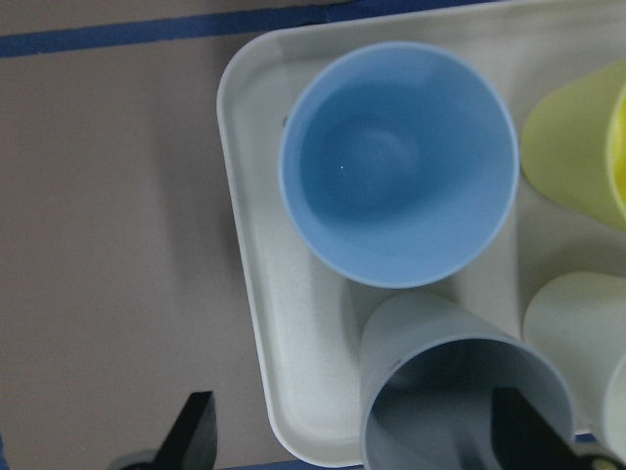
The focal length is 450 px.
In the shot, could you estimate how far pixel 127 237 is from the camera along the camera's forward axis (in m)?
0.220

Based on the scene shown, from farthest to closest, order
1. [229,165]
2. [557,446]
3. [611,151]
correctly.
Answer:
[229,165] → [611,151] → [557,446]

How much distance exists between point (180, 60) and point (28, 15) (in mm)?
70

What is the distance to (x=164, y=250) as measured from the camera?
22.2 centimetres

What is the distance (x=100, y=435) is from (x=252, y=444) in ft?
0.268

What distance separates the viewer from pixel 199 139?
0.212 metres

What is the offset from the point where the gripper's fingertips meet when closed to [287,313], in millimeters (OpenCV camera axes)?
(-27, -18, 68)

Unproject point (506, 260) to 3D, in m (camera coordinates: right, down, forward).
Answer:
(0.095, 0.013, 0.226)

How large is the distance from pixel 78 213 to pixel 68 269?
0.094ft

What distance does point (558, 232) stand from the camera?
0.225m

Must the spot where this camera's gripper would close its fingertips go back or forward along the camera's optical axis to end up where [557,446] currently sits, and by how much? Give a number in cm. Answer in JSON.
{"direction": "back", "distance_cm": 5.0}

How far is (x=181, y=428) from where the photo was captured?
0.122 metres

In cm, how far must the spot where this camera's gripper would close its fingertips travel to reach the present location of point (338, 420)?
9.1

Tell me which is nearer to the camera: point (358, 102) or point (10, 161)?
point (358, 102)

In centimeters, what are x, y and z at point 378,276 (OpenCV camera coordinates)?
(1.9, 1.3, 14.1)

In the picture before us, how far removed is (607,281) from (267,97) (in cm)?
17.5

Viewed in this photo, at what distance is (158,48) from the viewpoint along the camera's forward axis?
0.671ft

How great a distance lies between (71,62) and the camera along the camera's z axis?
0.205 m

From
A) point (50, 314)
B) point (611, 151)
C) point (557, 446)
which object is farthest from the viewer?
point (50, 314)

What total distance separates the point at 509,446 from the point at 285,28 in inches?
7.07

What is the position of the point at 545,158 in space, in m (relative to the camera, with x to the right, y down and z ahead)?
(0.094, -0.032, 0.187)

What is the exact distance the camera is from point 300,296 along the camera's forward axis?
0.746 ft

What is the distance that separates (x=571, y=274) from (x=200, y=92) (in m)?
0.200

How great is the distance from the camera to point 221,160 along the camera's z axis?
21.4 cm

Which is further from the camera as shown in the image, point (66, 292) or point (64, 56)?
point (66, 292)

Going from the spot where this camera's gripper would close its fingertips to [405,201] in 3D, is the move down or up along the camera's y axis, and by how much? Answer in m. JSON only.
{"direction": "up", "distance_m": 0.073}

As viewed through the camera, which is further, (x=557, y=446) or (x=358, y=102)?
(x=358, y=102)
